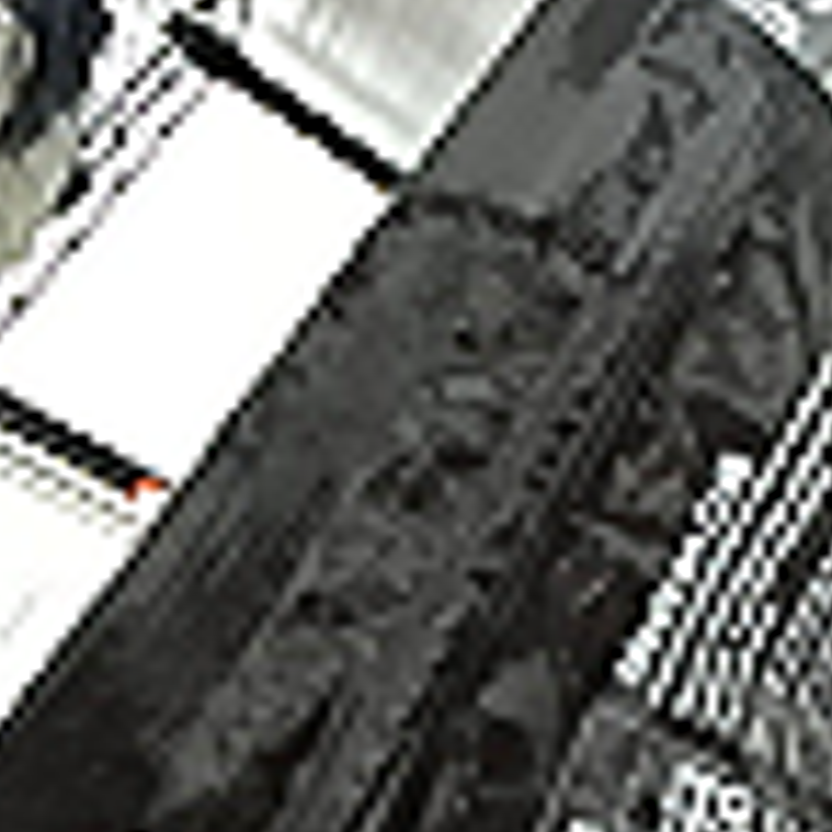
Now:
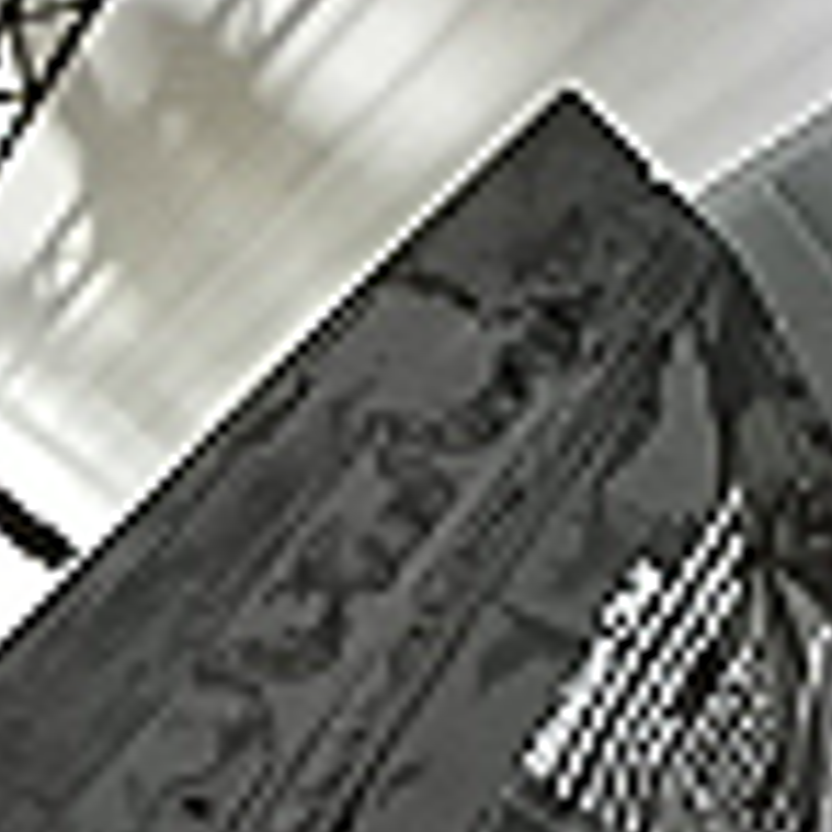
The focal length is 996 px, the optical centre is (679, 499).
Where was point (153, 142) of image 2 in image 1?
out of view
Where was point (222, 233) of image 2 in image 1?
out of view
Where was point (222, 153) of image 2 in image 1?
out of view
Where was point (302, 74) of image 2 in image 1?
out of view
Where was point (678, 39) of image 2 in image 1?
out of view
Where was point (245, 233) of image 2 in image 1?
out of view
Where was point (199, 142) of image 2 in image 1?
out of view
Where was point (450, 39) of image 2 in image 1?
out of view
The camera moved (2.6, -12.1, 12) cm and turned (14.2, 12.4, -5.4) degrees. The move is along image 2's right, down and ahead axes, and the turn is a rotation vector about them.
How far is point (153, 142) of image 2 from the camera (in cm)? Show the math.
Same point in image 1: out of view, so can't triangulate
Depth by eye ~ 47.0 cm
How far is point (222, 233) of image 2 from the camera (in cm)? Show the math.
Same point in image 1: out of view, so can't triangulate
Depth by eye ~ 49.7 cm
